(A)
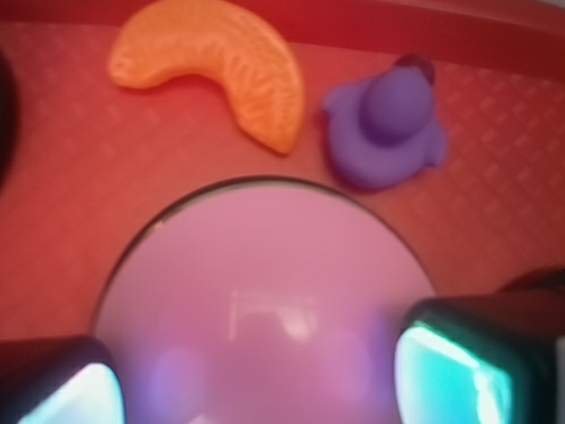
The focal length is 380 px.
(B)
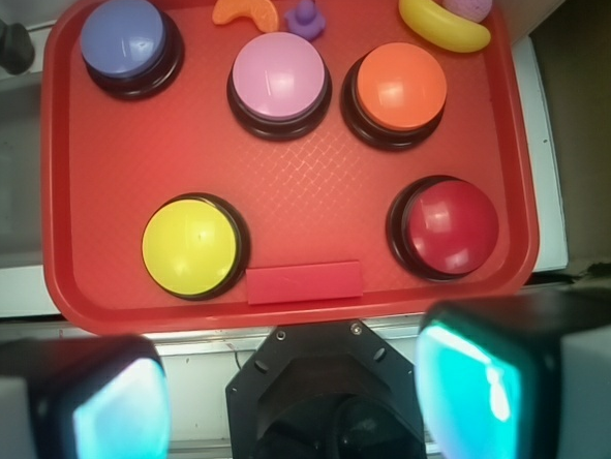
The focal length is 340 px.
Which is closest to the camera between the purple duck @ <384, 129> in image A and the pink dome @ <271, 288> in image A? When the purple duck @ <384, 129> in image A and the pink dome @ <271, 288> in image A are compared by distance to the camera, the closer is the pink dome.
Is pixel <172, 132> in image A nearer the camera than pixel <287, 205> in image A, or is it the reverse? Between pixel <172, 132> in image A and pixel <287, 205> in image A, the lens is nearest to pixel <287, 205> in image A.
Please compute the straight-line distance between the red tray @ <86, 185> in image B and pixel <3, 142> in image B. The straight-line distance between the red tray @ <86, 185> in image B and pixel <3, 142> in image B is 11.1 centimeters.
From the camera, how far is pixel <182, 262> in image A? Seen from the camera, pixel <182, 262> in image A lies at a depth of 7.4 centimeters.
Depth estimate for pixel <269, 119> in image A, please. The estimated depth of pixel <269, 119> in image A from the camera is 10.6 centimeters.
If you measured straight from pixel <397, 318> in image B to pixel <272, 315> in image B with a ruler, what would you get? Pixel <272, 315> in image B lies at a distance from pixel <397, 318> in image B of about 10.7 centimeters.
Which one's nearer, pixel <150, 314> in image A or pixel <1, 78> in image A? Weighing pixel <150, 314> in image A against pixel <1, 78> in image A for camera distance, the nearer is pixel <150, 314> in image A.
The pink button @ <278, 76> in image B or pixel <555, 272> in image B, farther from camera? Of the pink button @ <278, 76> in image B and pixel <555, 272> in image B, the more distant from the viewpoint is pixel <555, 272> in image B.
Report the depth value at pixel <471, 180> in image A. The depth of pixel <471, 180> in image A is 11.4 centimeters.
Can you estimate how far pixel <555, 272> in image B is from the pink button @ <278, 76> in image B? As the crow flies, the pink button @ <278, 76> in image B to pixel <555, 272> in image B is 30.5 centimeters.
